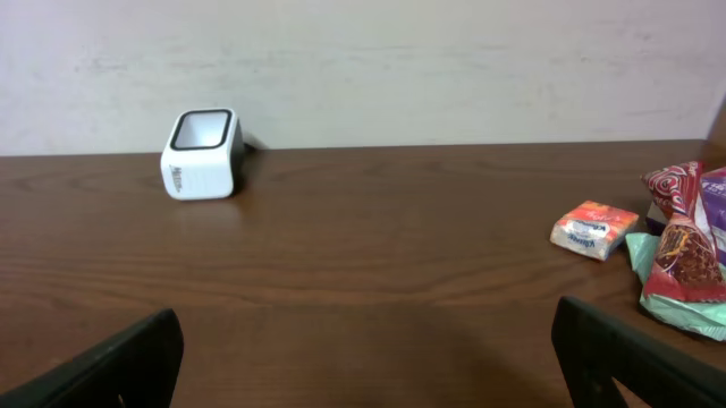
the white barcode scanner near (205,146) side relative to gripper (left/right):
Left
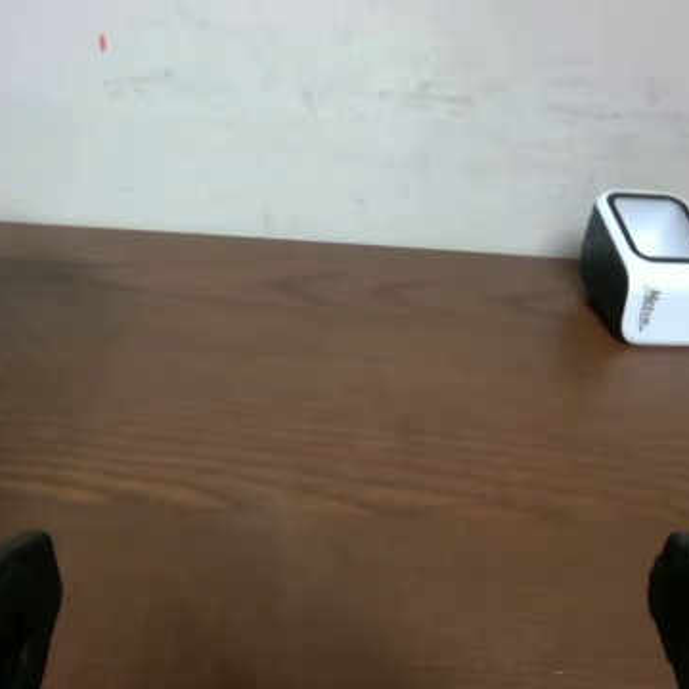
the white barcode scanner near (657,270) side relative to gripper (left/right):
Right
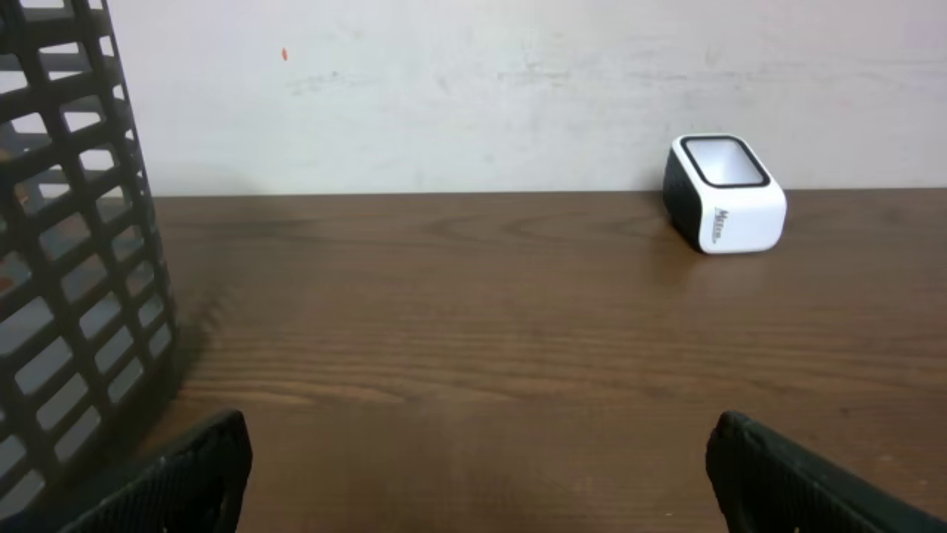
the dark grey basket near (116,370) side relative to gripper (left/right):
Left
